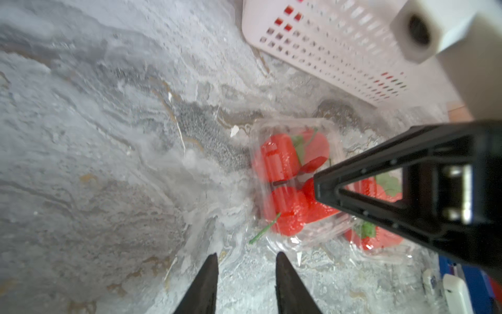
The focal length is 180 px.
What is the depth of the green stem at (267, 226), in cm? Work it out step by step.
Actual span ≈ 3.8 cm
Edge pixels: (250, 244), (280, 214)
Apparent span = √((280 − 250)² + (244 − 214)²) = 42 px
Distance = focal length × actual span / apparent span = 180 × 3.8 / 42 = 16.3 cm
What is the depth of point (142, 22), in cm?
14.9
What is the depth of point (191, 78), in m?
0.160
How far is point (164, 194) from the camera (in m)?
0.133
